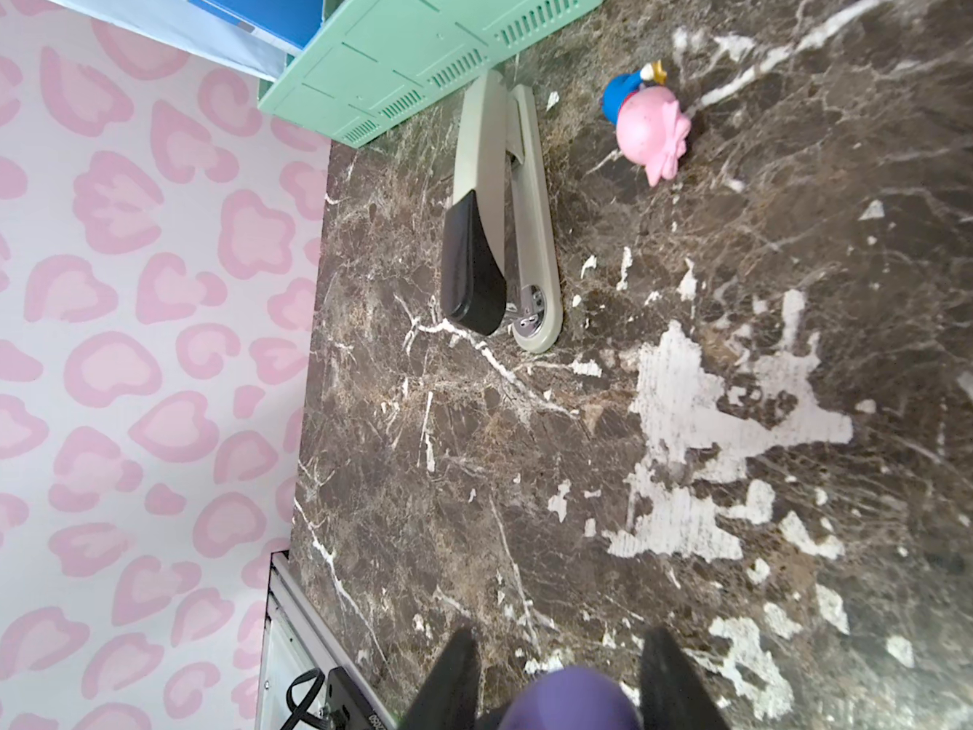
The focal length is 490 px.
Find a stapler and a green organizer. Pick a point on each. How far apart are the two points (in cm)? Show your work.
Stapler: pixel (499, 135), depth ≈ 27.3 cm
Green organizer: pixel (451, 5), depth ≈ 27.4 cm
Offset in the image plane ≈ 7.3 cm
Depth offset = 27.4 - 27.3 = 0.1 cm
Total distance = √(offset in the image plane² + depth offset²) = √(7.3² + 0.1²) = 7.3 cm
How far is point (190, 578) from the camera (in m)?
0.549
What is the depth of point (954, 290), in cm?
15.0
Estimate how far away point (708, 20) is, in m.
0.215
